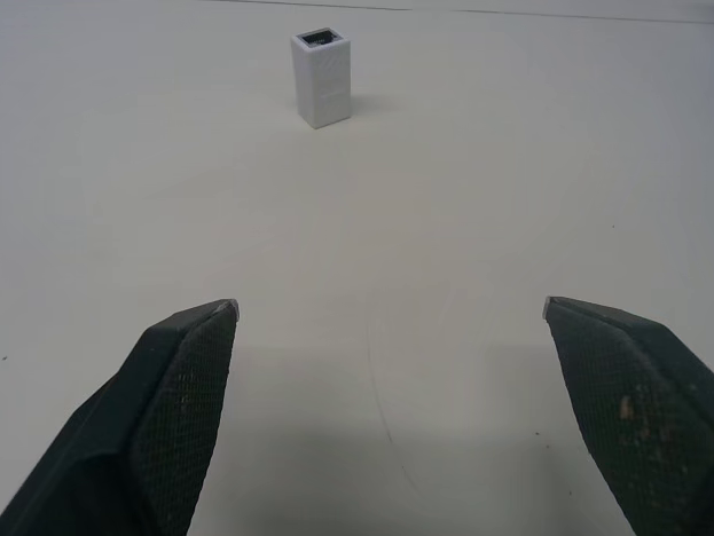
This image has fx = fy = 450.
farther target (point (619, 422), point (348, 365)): Point (348, 365).
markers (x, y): Markers not found.
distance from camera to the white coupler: 19 cm.
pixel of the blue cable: Not in view.
